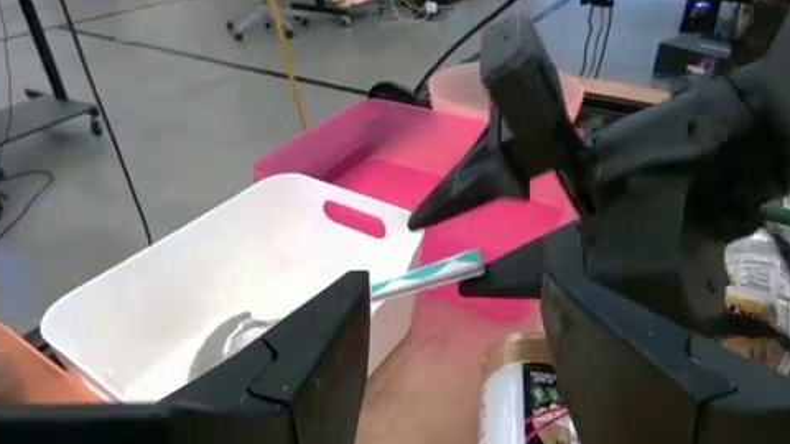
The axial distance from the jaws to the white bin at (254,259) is 0.251 m.
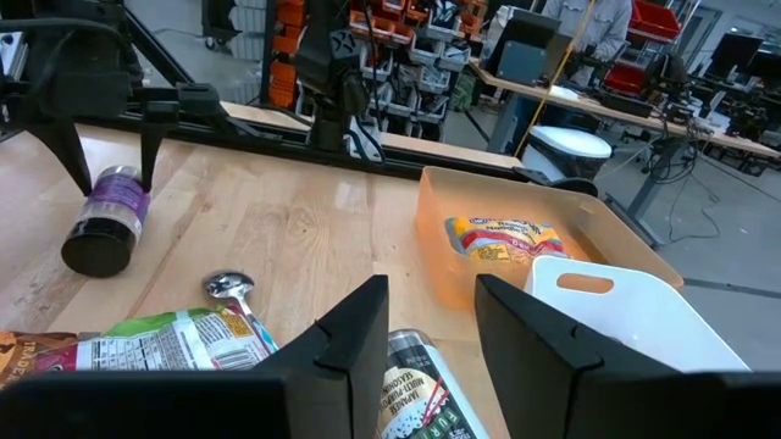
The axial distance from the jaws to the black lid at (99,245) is 0.183 m.
